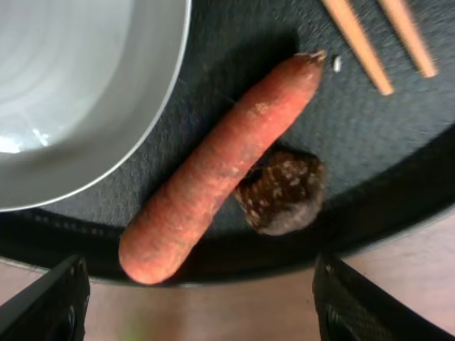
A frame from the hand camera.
(1) What's nearer the fingertips, the dish at 23,46 or the carrot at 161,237?
Solution: the carrot
(2) Find: distance between gripper tips and the black tray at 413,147. Measure in inches. Roughly is fine. Spell it out.
Solution: five inches
